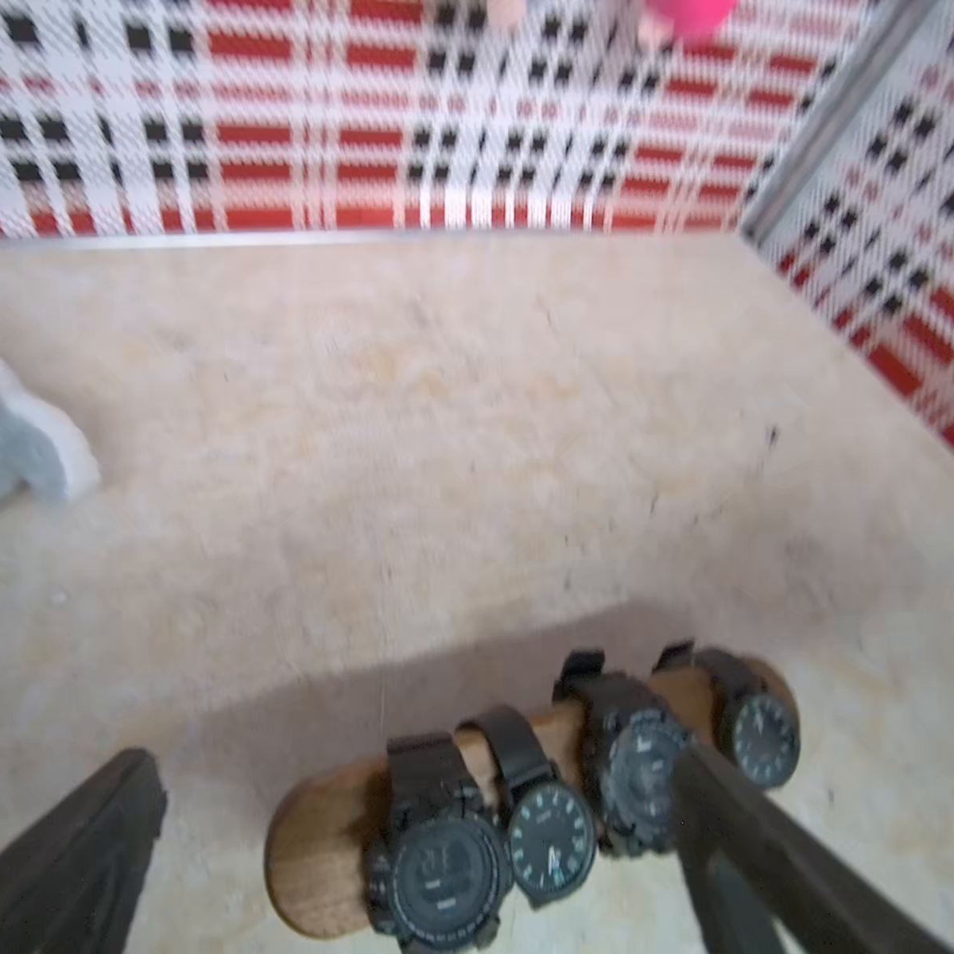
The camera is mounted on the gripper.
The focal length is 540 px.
The axial distance from the jaws to the brown wooden stand @ x=331, y=816 is 6 centimeters.
The gripper, to aim squarely at the black watch @ x=436, y=866, must move in the image down.
Seen from the wrist camera, the brown wooden stand @ x=331, y=816 is offset from the fingertips by 3 centimeters to the left.
The lateral move that lines the hand up with the black watch @ x=436, y=866 is 1 centimeter to the right.
